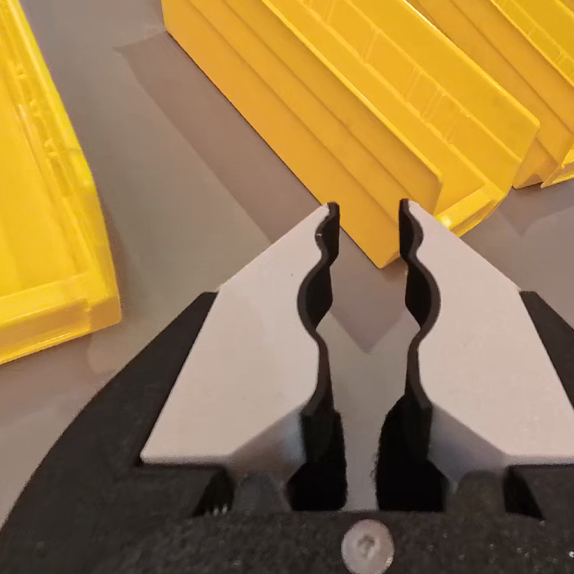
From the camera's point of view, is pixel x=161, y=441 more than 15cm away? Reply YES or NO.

NO

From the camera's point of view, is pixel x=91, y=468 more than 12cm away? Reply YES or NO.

NO

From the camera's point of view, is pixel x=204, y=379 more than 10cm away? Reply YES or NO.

NO

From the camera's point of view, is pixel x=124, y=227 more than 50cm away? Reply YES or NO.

NO

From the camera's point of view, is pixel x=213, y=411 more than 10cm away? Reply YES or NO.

NO

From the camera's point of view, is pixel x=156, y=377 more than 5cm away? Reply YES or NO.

YES

